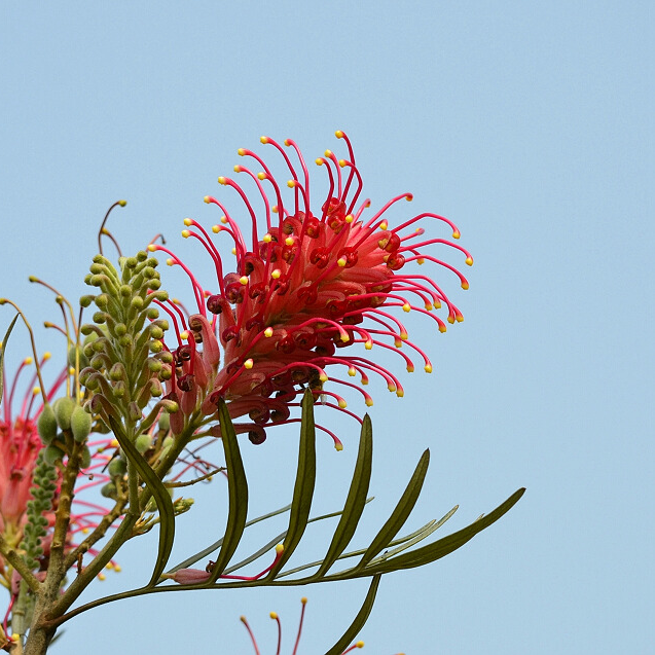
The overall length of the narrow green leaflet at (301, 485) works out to 6.1 centimetres.
